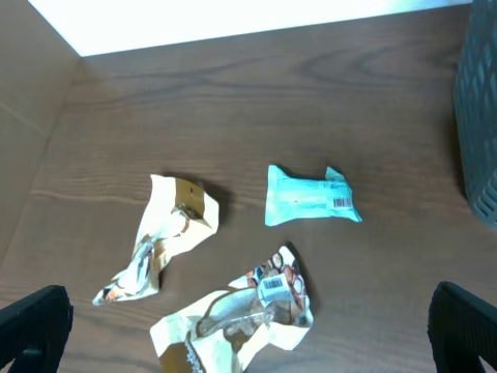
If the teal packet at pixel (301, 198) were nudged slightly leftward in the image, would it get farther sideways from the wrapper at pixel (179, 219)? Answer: no
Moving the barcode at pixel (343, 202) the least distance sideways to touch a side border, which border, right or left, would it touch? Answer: right
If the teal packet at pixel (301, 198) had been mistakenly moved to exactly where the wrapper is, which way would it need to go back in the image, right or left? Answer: right
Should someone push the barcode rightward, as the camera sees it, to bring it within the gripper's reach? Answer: no
